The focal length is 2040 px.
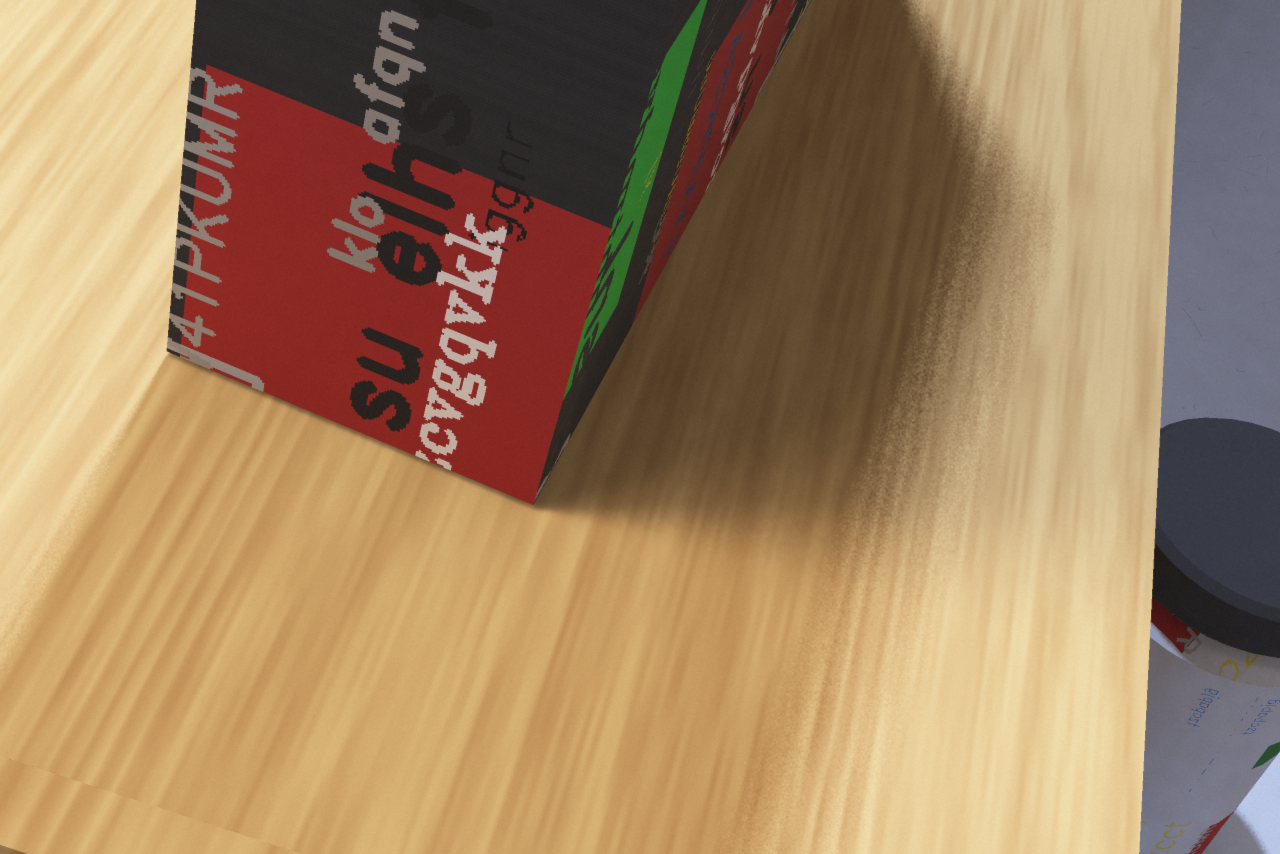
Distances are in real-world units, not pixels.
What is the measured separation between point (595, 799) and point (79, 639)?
0.211 feet

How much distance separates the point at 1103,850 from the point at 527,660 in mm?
76

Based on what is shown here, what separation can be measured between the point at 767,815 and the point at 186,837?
0.226ft

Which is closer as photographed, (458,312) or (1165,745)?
(458,312)

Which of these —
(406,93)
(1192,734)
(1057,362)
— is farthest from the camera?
(1192,734)

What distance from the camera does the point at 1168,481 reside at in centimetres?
44.6

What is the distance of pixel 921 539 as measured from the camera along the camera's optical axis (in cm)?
28.5

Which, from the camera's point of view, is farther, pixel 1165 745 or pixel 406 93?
pixel 1165 745

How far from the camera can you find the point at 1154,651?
441 mm

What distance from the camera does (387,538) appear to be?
264 mm

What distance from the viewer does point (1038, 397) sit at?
312 mm

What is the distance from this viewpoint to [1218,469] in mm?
452

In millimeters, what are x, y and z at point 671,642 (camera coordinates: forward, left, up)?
(262, -4, -28)

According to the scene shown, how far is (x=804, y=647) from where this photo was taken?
26.7cm

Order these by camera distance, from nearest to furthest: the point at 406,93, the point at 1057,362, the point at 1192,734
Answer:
the point at 406,93 → the point at 1057,362 → the point at 1192,734

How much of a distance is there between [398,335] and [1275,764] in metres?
0.360

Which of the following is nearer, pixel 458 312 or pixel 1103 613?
pixel 458 312

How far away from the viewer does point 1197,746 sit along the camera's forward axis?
453 millimetres

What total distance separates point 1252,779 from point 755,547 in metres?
0.241

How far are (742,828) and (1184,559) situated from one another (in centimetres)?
21.3

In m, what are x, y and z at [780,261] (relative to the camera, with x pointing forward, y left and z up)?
(0.321, -0.022, 0.026)

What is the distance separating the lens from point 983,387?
31.1 centimetres

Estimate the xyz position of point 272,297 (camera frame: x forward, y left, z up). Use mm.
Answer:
(263, 47, 17)
